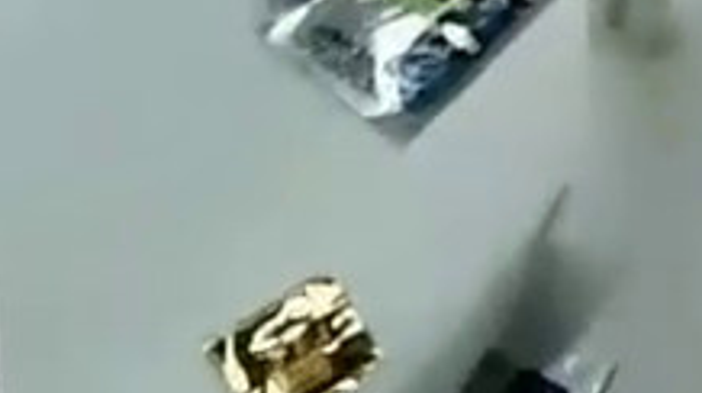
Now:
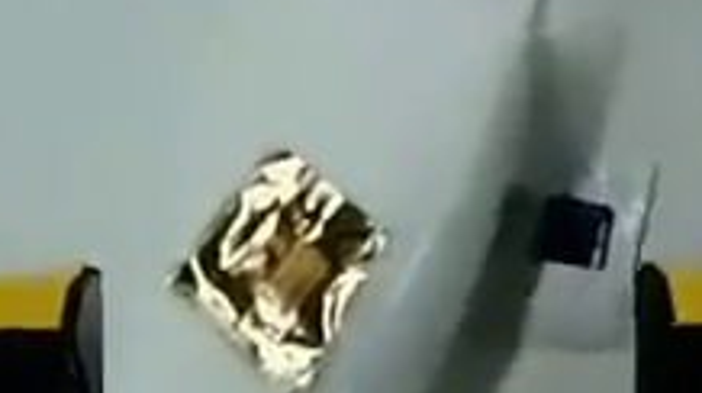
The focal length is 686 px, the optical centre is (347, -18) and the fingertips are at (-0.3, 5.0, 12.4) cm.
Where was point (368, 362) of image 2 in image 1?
out of view
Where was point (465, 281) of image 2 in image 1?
out of view
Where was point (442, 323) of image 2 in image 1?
out of view
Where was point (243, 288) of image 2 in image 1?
[261, 370]
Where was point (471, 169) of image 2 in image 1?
[462, 325]
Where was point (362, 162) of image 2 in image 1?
[384, 303]
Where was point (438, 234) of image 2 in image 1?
[419, 366]
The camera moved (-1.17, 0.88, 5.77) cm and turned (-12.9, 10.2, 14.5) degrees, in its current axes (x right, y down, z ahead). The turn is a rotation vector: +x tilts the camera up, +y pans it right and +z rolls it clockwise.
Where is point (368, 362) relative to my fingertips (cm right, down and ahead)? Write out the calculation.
Match in image 1: out of view, so can't triangulate
Estimated depth ~ 14.9 cm
Right of the camera ~ 0.5 cm
Down from the camera ~ 9.3 cm
From the fingertips = (right, down, depth) - fingertips = (0.5, 9.3, 14.9) - (-0.3, 5.0, 12.4) = (0.8, 4.3, 2.5) cm
Between the fingers? no
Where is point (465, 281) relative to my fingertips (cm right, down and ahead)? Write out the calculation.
Match in image 1: out of view, so can't triangulate
Estimated depth ~ 16.7 cm
Right of the camera ~ 3.1 cm
Down from the camera ~ 7.9 cm
From the fingertips = (right, down, depth) - fingertips = (3.1, 7.9, 16.7) - (-0.3, 5.0, 12.4) = (3.4, 2.9, 4.3) cm
Between the fingers? no
